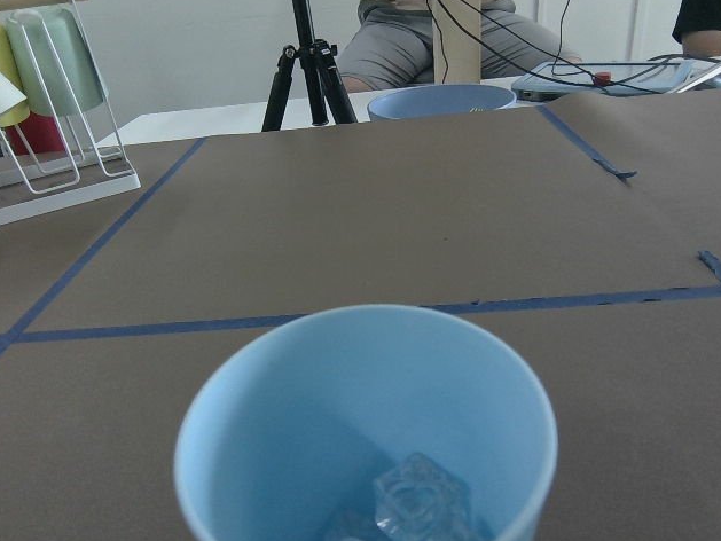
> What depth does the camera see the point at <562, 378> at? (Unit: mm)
About 237 mm.
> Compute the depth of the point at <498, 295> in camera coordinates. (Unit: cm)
The camera is 29.8 cm from the point at <498, 295>.
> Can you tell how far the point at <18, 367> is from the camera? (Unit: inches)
I'd say 11.2 in.
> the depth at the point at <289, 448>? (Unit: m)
The camera is 0.144 m from the point at <289, 448>.
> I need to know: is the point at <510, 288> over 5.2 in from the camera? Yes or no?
Yes
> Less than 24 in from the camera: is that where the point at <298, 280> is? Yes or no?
Yes
